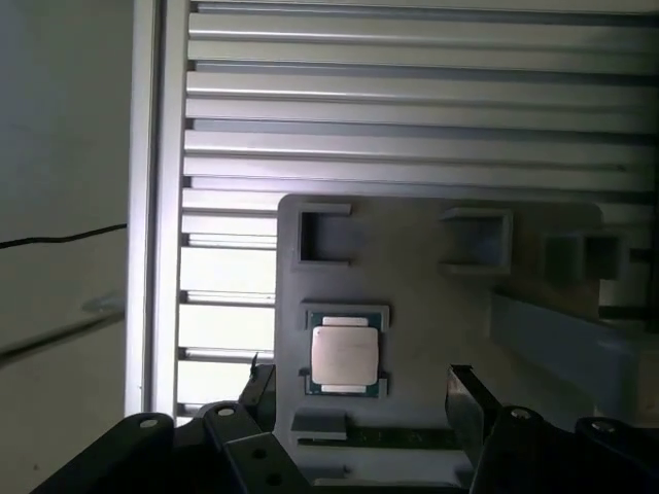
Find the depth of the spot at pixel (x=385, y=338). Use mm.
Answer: Roughly 272 mm.
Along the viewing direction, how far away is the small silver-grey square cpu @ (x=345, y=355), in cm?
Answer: Roughly 25.8 cm.
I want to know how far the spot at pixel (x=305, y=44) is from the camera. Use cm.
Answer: About 27.4 cm from the camera.
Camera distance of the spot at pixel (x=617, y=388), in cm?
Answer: 13.8 cm from the camera.
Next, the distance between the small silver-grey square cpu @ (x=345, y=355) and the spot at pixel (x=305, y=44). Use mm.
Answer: They're about 209 mm apart.
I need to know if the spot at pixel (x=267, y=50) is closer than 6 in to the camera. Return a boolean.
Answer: False
